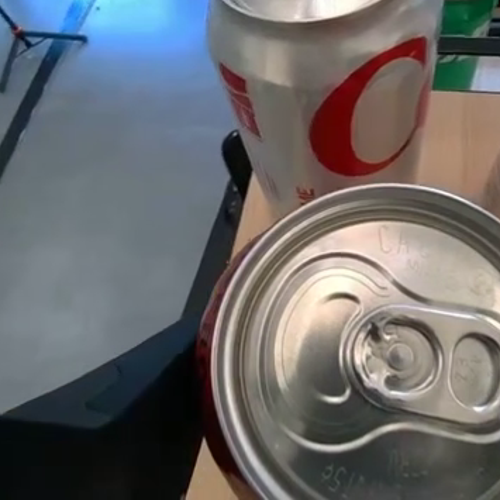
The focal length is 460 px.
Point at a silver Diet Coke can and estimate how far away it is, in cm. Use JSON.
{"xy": [326, 55], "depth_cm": 11.0}
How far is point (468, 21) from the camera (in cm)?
32.5
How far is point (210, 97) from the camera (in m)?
1.562
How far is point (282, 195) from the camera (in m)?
0.163
